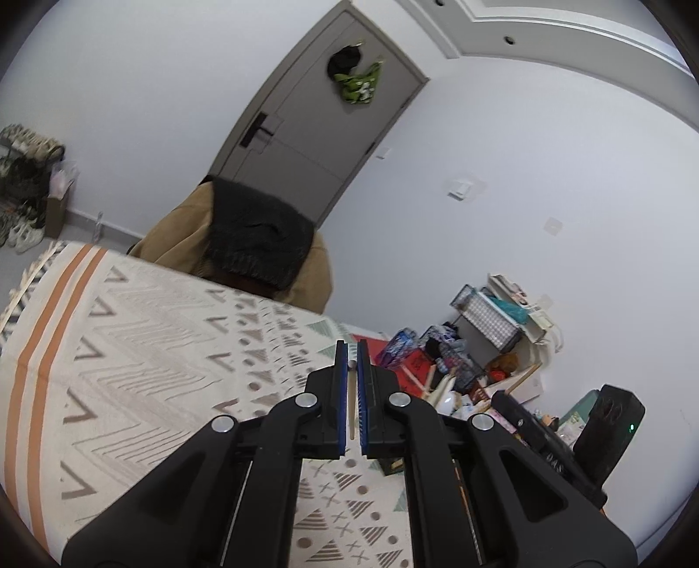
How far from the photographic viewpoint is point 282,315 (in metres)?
0.57

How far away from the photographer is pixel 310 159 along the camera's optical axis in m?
1.61

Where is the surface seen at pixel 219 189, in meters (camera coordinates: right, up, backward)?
(-0.296, 0.207, -0.539)

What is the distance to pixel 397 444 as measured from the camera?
0.222 feet

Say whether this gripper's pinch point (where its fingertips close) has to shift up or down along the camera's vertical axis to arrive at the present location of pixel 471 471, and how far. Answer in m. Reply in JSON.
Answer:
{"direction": "down", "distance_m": 0.019}

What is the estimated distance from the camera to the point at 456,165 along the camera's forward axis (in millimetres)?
1207

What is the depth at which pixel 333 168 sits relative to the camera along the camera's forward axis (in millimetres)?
1715

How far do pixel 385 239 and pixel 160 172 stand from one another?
4.540ft

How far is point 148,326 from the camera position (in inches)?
12.02

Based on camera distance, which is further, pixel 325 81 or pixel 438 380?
pixel 325 81

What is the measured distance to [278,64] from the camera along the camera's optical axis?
1.13 m

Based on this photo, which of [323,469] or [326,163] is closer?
[323,469]

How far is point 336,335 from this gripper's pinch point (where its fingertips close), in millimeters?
511

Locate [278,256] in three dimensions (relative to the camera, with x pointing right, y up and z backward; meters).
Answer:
(-0.168, 0.058, -0.629)

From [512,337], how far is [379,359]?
1.400 feet

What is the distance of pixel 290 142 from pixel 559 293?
1604mm

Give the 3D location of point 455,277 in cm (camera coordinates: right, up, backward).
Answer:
(44.8, 1.2, -107.9)

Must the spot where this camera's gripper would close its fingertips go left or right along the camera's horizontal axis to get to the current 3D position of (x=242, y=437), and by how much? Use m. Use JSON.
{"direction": "left", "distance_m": 0.032}

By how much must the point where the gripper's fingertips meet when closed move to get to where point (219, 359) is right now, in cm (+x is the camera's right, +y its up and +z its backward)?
(-19.1, -8.3, -22.3)

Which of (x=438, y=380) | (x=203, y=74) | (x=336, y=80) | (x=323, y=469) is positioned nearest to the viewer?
(x=323, y=469)

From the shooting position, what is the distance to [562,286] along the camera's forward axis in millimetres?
730

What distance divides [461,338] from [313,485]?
0.85 metres

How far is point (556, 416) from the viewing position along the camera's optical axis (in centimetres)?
60.8

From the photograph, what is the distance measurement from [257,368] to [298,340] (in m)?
0.14

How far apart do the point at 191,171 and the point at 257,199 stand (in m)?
1.07

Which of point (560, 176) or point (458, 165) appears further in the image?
point (458, 165)

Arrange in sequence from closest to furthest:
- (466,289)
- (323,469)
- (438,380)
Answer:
(323,469) → (438,380) → (466,289)
